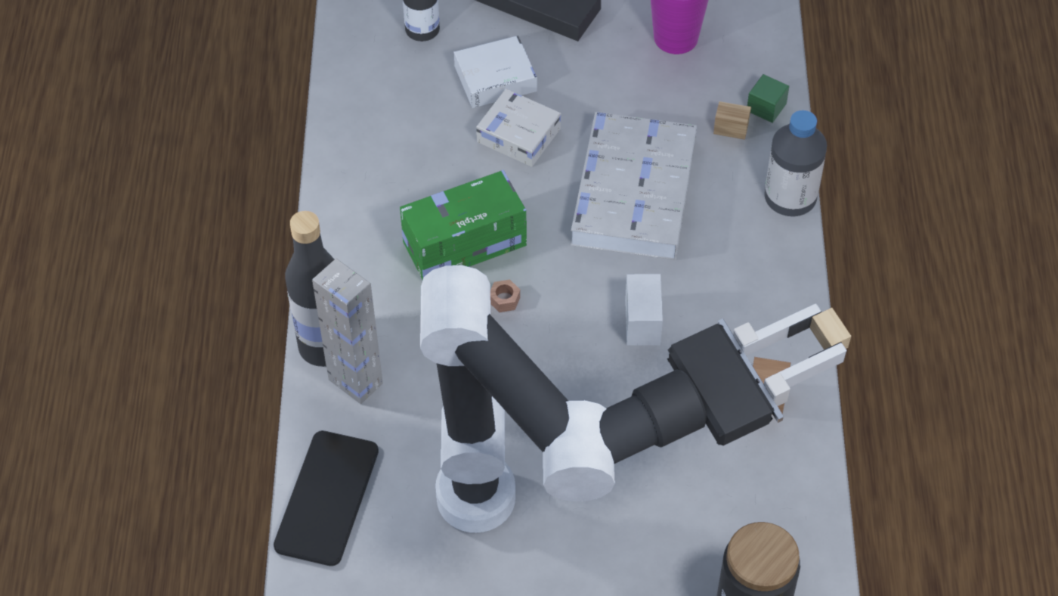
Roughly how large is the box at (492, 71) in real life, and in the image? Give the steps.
Actual size ≈ 9.0 cm
Endpoints: (461, 80), (530, 62)
Size in pixels = √((530 − 461)² + (80 − 62)²) = 71 px
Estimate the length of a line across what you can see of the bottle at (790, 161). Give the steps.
Actual size ≈ 6.2 cm
Endpoints: (769, 158), (822, 167)
Size in pixels = √((822 − 769)² + (167 − 158)²) = 54 px
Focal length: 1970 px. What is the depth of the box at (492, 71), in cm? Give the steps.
Distance from the camera = focal length × actual size / size in pixels = 1970 × 9.0 / 71 = 249.7 cm
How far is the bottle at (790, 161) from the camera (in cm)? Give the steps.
Distance from the camera = focal length × actual size / size in pixels = 1970 × 6.2 / 54 = 226.2 cm
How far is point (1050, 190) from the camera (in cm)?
333.7
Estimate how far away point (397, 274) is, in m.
2.298
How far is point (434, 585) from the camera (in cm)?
206.9
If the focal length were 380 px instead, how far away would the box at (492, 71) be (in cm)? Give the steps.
Distance from the camera = focal length × actual size / size in pixels = 380 × 9.0 / 71 = 48.2 cm
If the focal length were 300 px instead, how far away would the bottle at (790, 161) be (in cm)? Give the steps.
Distance from the camera = focal length × actual size / size in pixels = 300 × 6.2 / 54 = 34.4 cm
